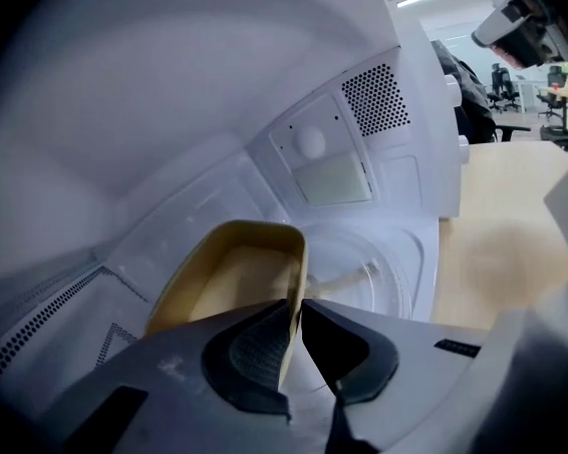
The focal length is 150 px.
> how much further is the surface at (385, 176) than the surface at (328, 308) from the cam
Give it in cm. Leave out the unit.
5.6
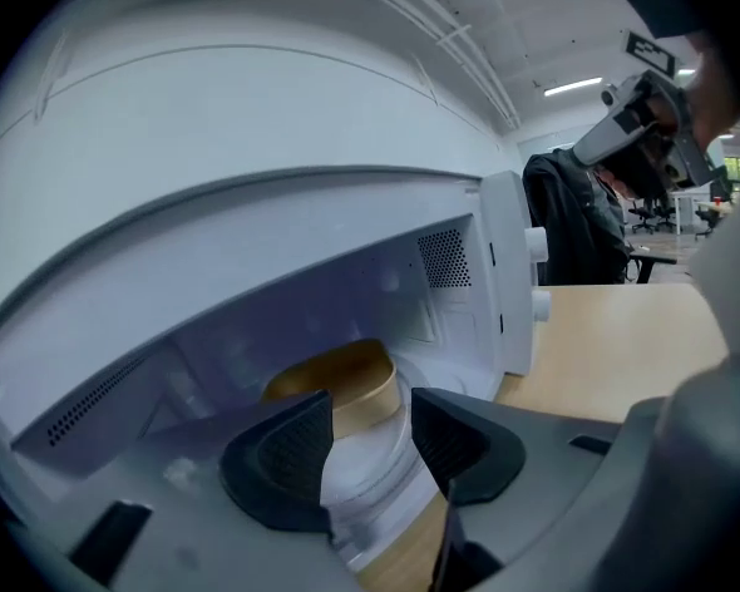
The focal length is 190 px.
> how much further is the surface at (453, 346) than the surface at (518, 282) from the cam
Give it in cm. Leave out the unit.
4.9
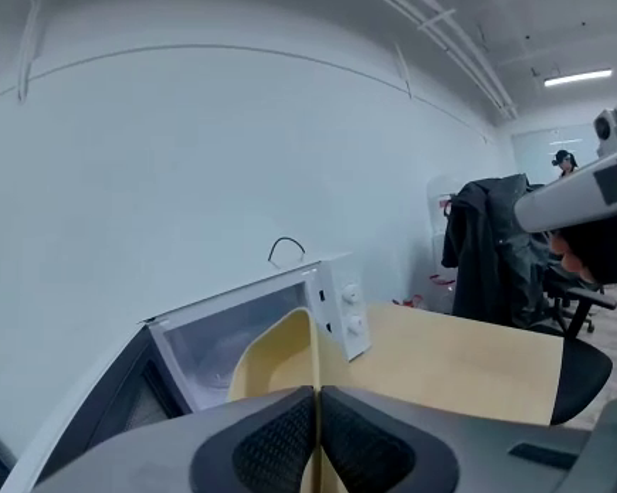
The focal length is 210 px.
> how much further is the surface at (267, 252) than the microwave near (265, 318) from the cam
Give it in cm. Leave out the unit.
39.2
